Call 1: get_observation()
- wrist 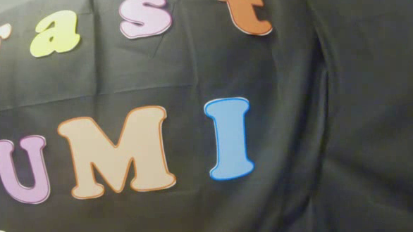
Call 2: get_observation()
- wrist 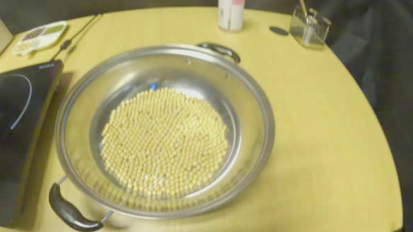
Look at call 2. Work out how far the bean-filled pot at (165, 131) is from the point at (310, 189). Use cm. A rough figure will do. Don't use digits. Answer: twenty-four centimetres
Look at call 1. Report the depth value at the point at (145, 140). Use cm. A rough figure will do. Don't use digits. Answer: seventy-one centimetres
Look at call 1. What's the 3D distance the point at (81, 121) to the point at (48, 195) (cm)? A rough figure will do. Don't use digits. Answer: thirty-three centimetres
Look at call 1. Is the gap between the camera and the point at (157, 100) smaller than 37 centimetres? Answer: no
